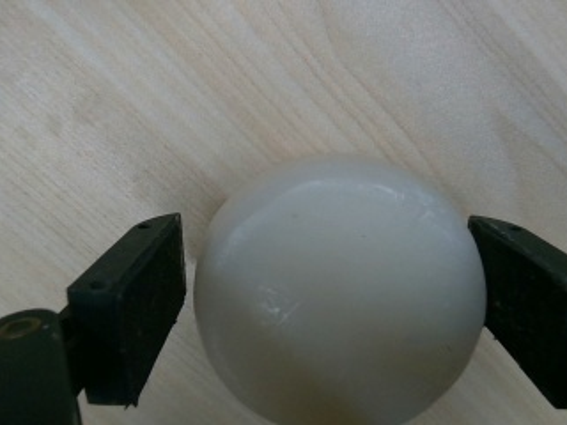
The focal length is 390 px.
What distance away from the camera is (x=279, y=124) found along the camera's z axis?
0.358 ft

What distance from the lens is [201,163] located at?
0.112m

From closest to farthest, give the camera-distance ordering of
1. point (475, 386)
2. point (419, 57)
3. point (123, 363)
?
point (123, 363) → point (419, 57) → point (475, 386)

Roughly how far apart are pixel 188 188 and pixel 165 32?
0.043m

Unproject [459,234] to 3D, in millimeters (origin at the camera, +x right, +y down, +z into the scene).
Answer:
(37, 5, 80)

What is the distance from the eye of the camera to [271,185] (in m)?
0.079

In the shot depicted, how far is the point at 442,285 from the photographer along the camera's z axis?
0.257 ft

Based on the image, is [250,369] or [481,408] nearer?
[250,369]

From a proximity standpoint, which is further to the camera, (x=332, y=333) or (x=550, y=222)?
(x=550, y=222)

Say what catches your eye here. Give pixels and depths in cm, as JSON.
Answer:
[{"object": "pale wooden table", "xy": [46, 107], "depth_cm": 10.8}]

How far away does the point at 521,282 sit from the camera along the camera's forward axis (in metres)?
0.075

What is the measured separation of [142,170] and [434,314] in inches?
3.40

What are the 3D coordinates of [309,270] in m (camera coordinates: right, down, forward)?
(0.005, 0.012, 0.078)

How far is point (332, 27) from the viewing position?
103mm

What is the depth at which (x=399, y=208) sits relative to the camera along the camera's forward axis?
0.077 m

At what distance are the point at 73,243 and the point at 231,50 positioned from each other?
74 millimetres

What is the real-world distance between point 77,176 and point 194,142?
3.6 centimetres

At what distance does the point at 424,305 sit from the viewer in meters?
0.079
